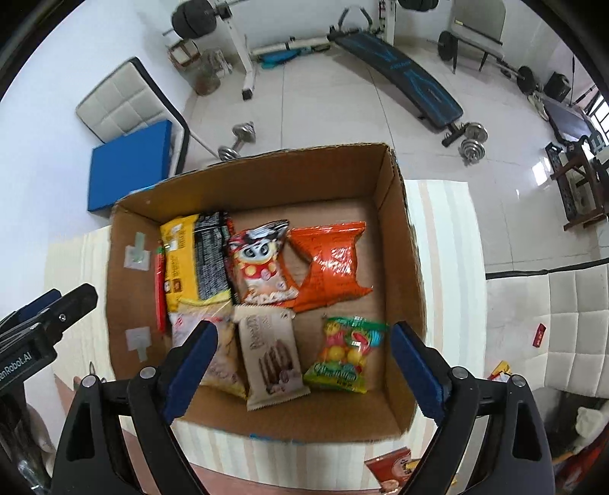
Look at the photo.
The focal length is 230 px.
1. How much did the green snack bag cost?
Can't tell from the photo.
2. In terms of distance to the camera, which is greater: the candy bag at x=343, y=354 or the spot at x=273, y=83?
The spot at x=273, y=83.
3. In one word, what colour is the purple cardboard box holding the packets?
Brown
4. Find the distance between the cardboard box at x=396, y=244 and the camera. No need to be exact.
Approx. 0.20 meters.
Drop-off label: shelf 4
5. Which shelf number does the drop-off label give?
The label gives shelf 4.
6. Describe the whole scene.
An open cardboard box holding several colourful snack packets sits on a striped surface, with a gripper's dark jaws reaching in from below. Around it is a room with a pale tiled floor, where dumbbells, a workout bench and white padded chairs can be seen.
7. How far is the panda snack bag at x=263, y=263 from where the picture was taken? No need to be exact.
Approx. 0.24 meters.
